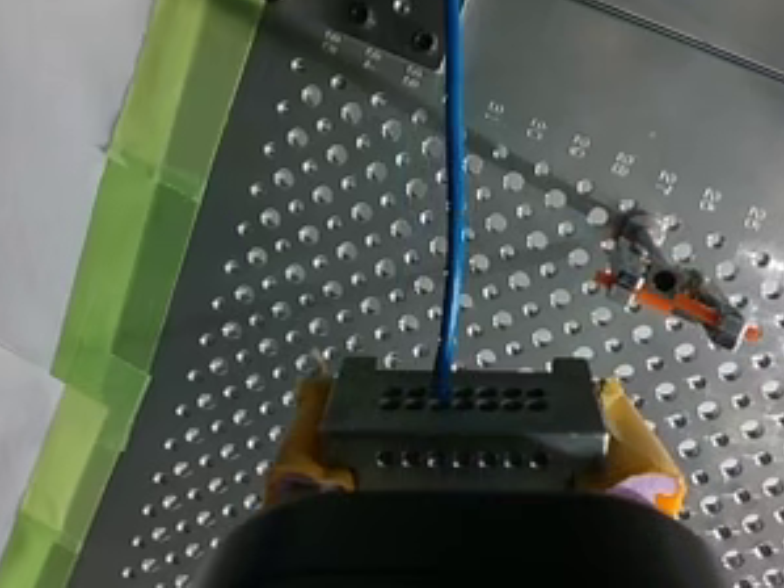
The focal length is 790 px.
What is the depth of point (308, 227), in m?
0.37
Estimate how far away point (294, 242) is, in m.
0.37
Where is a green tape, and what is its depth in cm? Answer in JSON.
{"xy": [205, 9], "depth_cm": 35.9}
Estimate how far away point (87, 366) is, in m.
0.41
